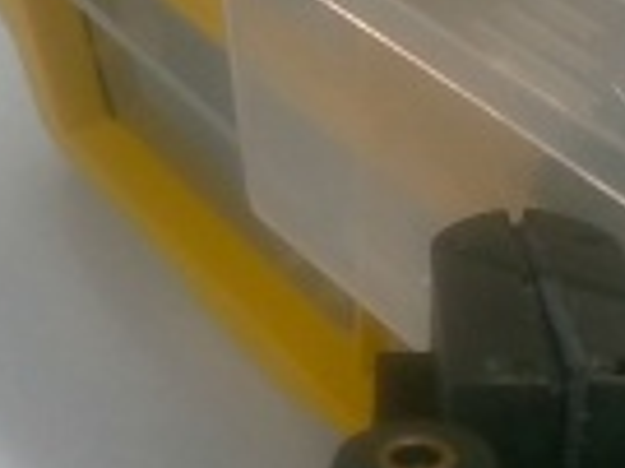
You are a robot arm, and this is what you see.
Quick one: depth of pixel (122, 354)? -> approx. 292 mm
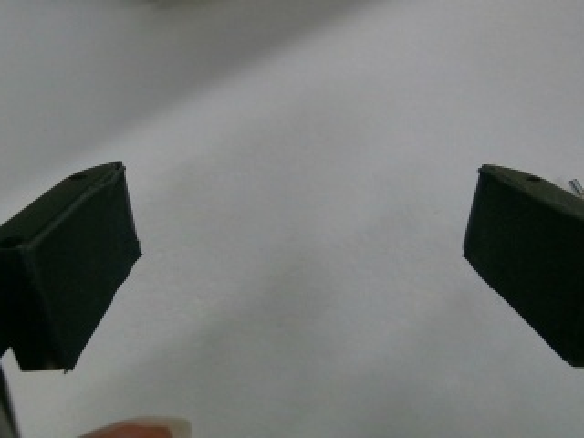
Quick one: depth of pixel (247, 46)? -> approx. 196 mm
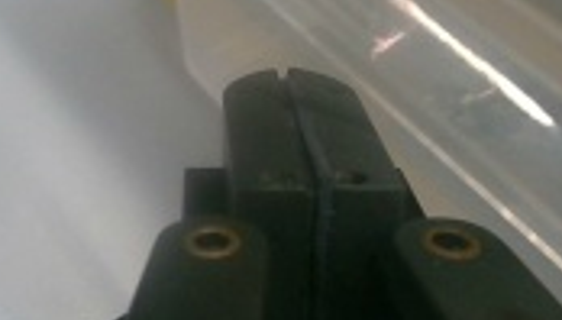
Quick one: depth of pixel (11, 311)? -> approx. 252 mm
